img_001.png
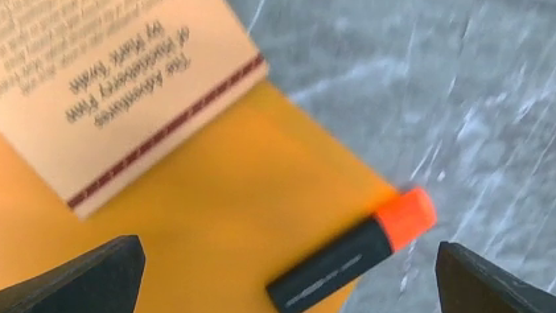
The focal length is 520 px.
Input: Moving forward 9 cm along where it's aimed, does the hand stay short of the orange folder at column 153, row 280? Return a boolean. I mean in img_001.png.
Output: False
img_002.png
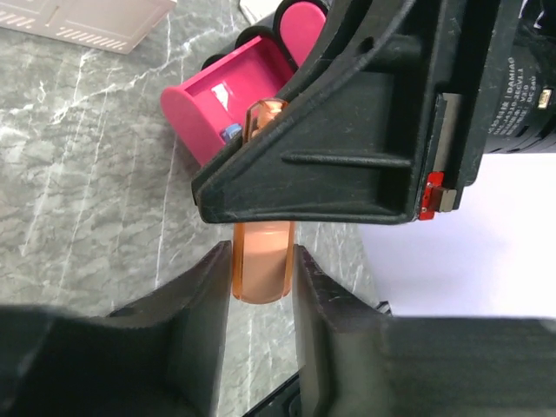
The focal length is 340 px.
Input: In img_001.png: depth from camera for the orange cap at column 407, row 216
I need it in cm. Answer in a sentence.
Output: Along the camera's viewing axis, the orange cap at column 407, row 216 is 29.2 cm out.
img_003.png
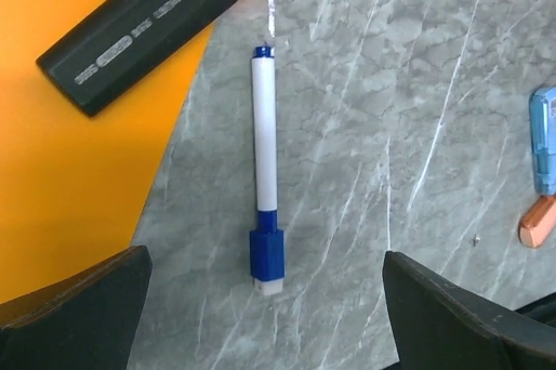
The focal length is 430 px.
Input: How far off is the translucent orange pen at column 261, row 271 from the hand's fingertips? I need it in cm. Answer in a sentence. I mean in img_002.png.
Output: Measured at the fingertips, my distance to the translucent orange pen at column 261, row 271 is 1.2 cm.
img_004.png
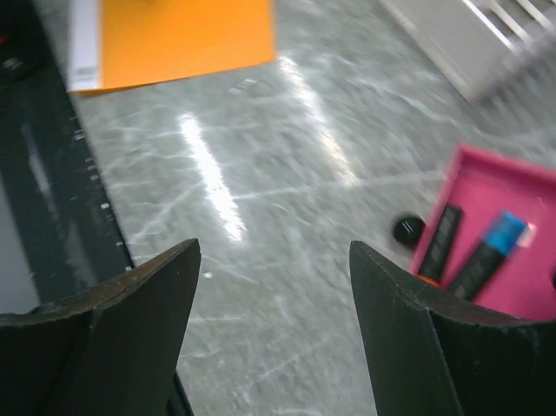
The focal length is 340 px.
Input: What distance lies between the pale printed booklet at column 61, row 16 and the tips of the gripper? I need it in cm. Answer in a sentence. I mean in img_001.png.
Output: The Euclidean distance from the gripper fingertips to the pale printed booklet at column 61, row 16 is 13.2 cm.
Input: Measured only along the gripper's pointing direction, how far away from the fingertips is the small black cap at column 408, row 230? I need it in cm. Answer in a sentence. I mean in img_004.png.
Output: Ignoring sideways offset, the small black cap at column 408, row 230 is ahead of the fingertips along the approach axis by 9.4 cm.
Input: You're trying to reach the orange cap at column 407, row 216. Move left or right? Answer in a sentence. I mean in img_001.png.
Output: To reach the orange cap at column 407, row 216, the hand has to go right.
